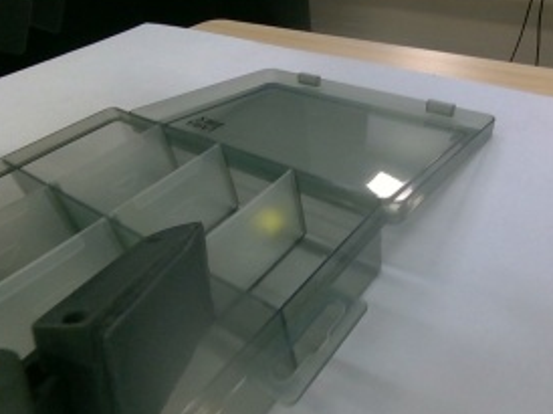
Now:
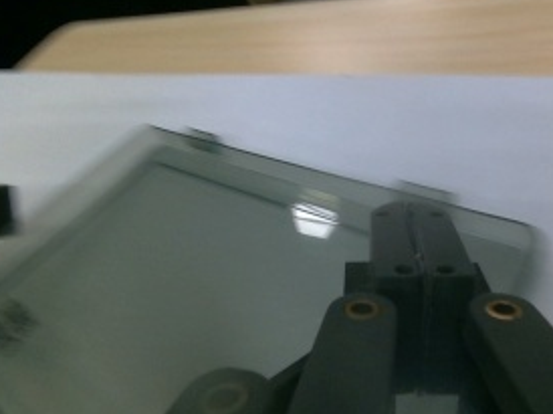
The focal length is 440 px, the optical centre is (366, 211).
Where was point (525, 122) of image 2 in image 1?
[535, 110]
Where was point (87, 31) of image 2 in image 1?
[238, 27]
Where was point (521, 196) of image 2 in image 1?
[527, 134]
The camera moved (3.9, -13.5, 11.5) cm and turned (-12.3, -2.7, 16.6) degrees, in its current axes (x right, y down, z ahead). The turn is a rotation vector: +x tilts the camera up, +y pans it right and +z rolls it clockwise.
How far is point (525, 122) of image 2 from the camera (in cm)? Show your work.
In image 1: (535, 110)
Lens distortion: small
With the camera's turn undone = (535, 110) rotated by (12.3, 2.7, -16.6) degrees = (521, -52)
Disparity in y = -52 - 122 = -174 px
Pixels from centre = -52 - 211 = -263 px
Depth = (focal length * move down - pixels from centre * move ahead) / disparity = (440 * (-13.5) - (-263) * 11.5) / (-174) = (-5940 - (-3024.5)) / (-174) = -2915.5 / (-174) = 16.8 cm
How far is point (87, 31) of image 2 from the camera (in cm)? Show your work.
In image 1: (238, 27)
Lens distortion: small
With the camera's turn undone = (238, 27) rotated by (12.3, 2.7, -16.6) degrees = (181, -43)
Disparity in x = 181 - 87 = 94 px
Pixels from centre = 181 - 366 = -185 px
Depth = (focal length * move right - pixels from centre * move ahead) / disparity = (440 * 3.9 - (-185) * 11.5) / 94 = (1716 - (-2127.5)) / 94 = 3843.5 / 94 = 40.9 cm
